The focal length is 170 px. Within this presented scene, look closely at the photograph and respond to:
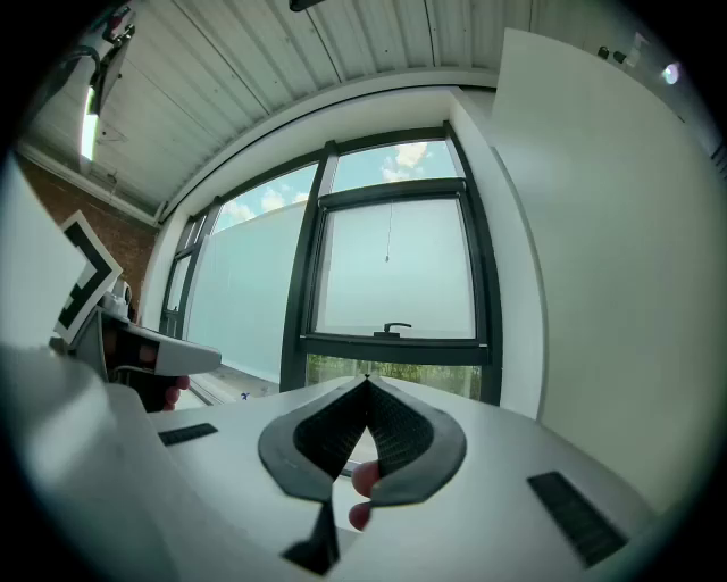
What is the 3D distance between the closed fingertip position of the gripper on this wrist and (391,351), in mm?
625

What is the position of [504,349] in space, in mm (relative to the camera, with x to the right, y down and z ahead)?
(508, 214, 517)

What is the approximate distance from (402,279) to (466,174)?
2.212 feet

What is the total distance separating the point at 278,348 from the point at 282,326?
0.13 m

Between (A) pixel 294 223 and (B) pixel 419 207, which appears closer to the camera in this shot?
(B) pixel 419 207

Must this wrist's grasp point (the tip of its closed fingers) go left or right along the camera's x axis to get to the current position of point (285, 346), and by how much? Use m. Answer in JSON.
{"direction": "left", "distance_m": 0.394}

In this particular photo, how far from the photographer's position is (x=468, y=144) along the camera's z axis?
2.231ft

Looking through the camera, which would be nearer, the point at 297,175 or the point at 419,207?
the point at 419,207

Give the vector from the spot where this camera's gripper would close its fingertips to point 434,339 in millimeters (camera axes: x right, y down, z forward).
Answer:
(282, 142, 559)

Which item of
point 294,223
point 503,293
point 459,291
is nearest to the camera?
point 503,293

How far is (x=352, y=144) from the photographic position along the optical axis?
1.14m

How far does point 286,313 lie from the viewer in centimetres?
81.0

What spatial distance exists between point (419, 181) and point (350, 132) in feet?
2.64

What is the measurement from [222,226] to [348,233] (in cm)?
158.1

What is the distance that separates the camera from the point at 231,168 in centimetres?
124.4

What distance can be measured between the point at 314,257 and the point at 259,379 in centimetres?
87.5

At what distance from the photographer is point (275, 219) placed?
3.814ft

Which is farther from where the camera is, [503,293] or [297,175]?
[297,175]

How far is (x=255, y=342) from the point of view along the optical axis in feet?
3.20

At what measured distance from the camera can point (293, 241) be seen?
3.416 ft

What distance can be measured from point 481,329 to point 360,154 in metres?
1.45

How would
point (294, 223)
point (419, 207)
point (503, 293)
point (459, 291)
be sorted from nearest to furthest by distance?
1. point (503, 293)
2. point (459, 291)
3. point (419, 207)
4. point (294, 223)

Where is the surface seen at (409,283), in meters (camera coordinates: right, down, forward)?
(0.200, -0.039, 0.802)

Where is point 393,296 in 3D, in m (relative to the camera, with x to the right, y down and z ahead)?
(0.124, 0.020, 0.809)

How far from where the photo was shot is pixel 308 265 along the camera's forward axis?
878 millimetres

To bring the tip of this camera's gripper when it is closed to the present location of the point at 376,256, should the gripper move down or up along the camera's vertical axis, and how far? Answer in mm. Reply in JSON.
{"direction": "up", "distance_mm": 239}

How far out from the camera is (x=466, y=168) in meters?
0.74
